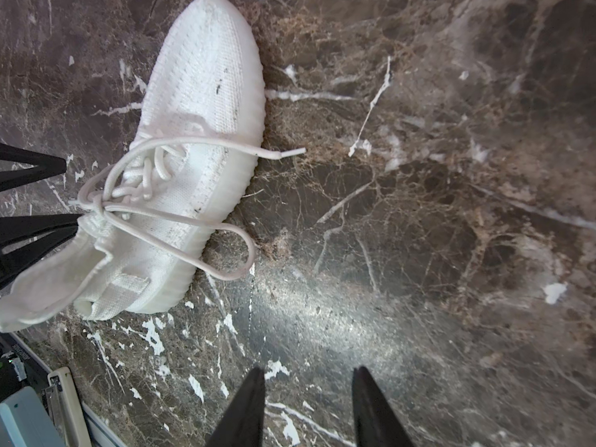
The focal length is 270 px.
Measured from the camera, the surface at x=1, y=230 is 0.193 meters away.
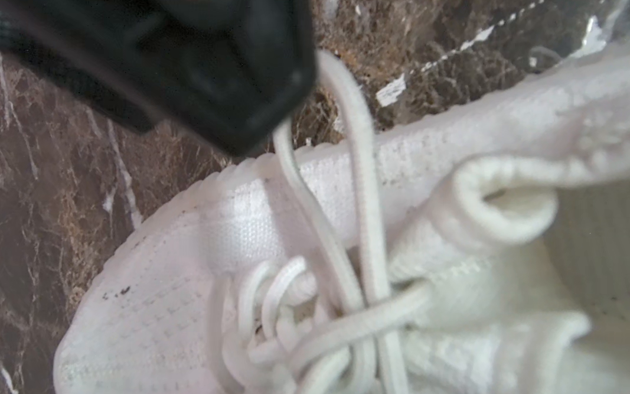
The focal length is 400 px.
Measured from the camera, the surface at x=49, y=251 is 0.196 meters away.
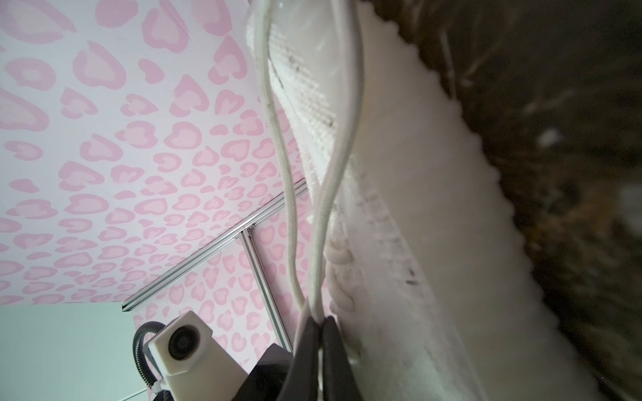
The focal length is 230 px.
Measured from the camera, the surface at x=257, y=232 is 0.835 meters away.
